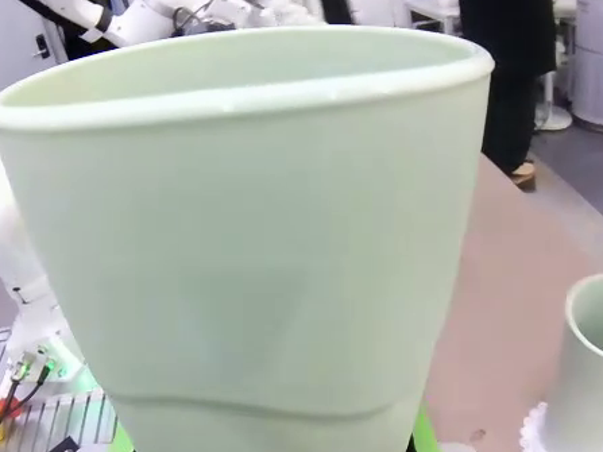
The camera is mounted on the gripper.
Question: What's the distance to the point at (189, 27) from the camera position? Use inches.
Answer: 30.2in.

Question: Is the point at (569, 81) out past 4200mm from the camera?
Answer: No

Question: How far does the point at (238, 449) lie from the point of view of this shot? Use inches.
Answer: The depth is 3.0in.

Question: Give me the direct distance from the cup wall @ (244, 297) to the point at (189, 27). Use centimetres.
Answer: Somewhere around 80.7cm.

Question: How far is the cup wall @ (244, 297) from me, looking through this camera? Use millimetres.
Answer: 59mm from the camera.

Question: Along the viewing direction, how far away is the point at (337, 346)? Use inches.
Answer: Close to 2.6in.

